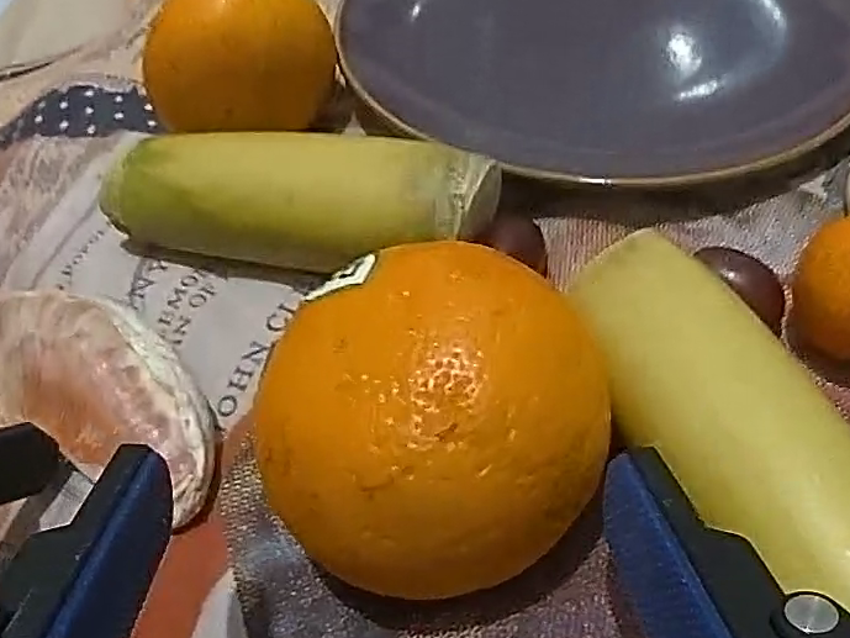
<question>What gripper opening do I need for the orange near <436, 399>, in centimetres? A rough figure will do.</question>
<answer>About 6 cm</answer>
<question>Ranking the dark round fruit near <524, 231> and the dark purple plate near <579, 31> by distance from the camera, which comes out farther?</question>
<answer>The dark purple plate</answer>
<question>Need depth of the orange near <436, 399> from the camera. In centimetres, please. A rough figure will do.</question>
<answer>About 12 cm</answer>
